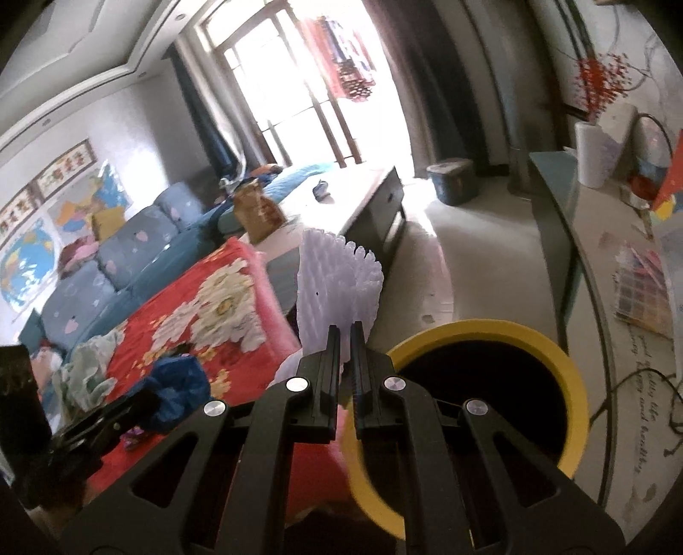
depth of the spot at 194,130
Options: 4.20m | 2.65m | 6.64m | 10.50m

2.65m

quick q: the spot at 402,265 under 2m from the cam?
Options: No | Yes

Yes

Which one is deeper in the image, the spot at 405,161 or the spot at 456,159?
Options: the spot at 456,159 | the spot at 405,161

the spot at 405,161

